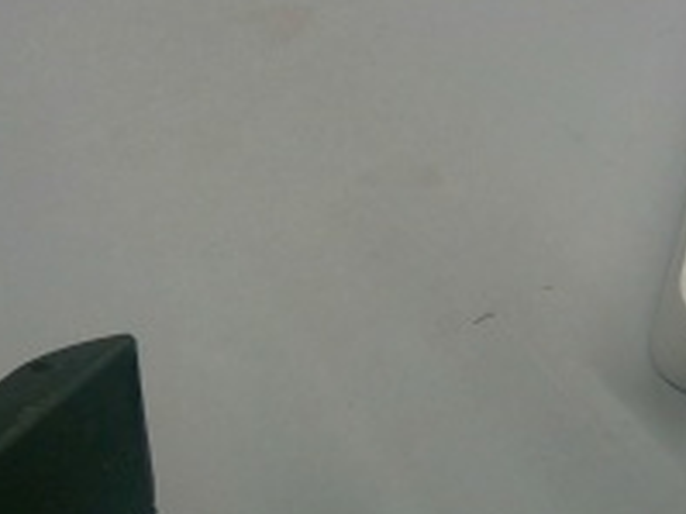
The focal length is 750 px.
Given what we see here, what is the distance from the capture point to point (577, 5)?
263 millimetres

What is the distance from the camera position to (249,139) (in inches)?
9.30

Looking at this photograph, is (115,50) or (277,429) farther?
(115,50)

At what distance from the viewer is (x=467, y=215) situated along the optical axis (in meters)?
0.21

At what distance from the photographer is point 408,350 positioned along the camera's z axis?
185 mm

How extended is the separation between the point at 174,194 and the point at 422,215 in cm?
7.2

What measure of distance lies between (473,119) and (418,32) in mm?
46

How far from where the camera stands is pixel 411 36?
10.23 inches

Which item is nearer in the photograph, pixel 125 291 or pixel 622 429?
pixel 622 429

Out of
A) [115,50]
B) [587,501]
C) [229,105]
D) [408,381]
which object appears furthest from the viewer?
[115,50]

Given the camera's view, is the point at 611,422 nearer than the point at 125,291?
Yes

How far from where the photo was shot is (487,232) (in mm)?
205

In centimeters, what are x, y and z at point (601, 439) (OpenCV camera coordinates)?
(6.0, 4.2, 16.5)

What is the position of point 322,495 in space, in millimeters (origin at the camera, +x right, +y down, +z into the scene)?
(-4, 53, 165)

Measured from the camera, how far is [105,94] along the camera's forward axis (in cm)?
25.4

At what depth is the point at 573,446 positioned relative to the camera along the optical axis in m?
0.17

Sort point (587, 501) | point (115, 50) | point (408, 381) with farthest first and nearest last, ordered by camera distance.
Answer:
point (115, 50)
point (408, 381)
point (587, 501)

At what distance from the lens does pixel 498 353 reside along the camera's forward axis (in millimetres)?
182

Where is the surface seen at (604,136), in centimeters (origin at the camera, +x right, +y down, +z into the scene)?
(8.0, -3.7, 22.3)

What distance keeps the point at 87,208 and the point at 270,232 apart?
53 millimetres

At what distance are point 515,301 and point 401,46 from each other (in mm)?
108

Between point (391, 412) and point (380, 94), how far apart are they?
11.1 centimetres
